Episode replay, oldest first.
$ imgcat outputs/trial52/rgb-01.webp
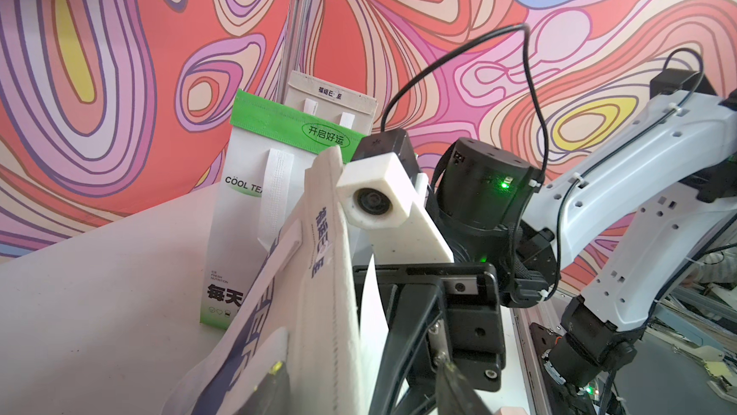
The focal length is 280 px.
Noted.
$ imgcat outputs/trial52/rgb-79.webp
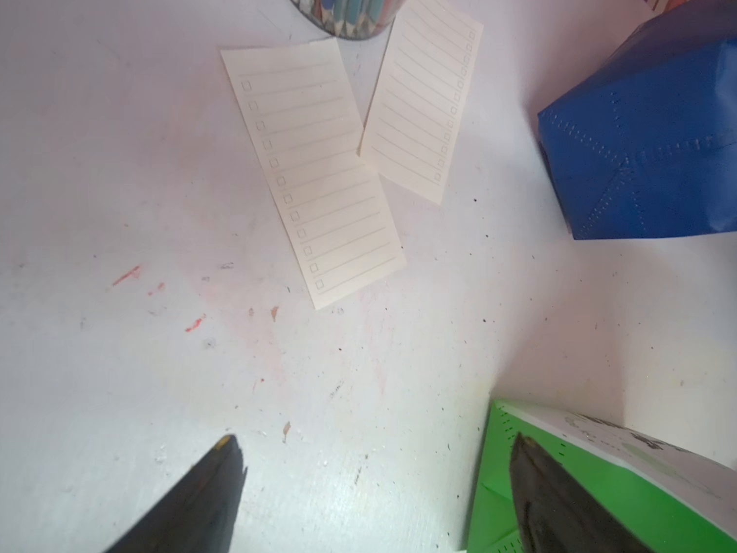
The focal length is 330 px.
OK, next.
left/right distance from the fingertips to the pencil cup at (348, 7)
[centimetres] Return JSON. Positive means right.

{"right_cm": -1.3}

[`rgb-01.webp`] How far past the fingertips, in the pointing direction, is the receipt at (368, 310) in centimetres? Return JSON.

{"estimate_cm": 3.8}

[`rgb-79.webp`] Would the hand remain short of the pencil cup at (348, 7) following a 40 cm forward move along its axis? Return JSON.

{"estimate": false}

